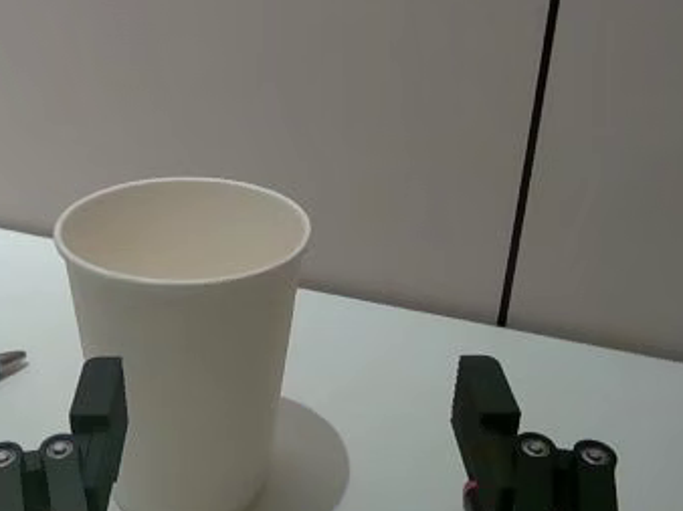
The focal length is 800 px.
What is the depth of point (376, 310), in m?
0.449
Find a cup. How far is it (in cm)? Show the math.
Location: (180, 263)
Edges: (169, 177), (246, 506)
Apparent size = √((246 − 169)² + (506 − 177)²) = 338 px
Real size ≈ 12.8 cm
Distance = focal length × real size ÷ apparent size = 800 × 12.8 ÷ 338 = 30.3 cm
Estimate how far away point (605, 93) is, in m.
0.371
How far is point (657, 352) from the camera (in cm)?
41.0
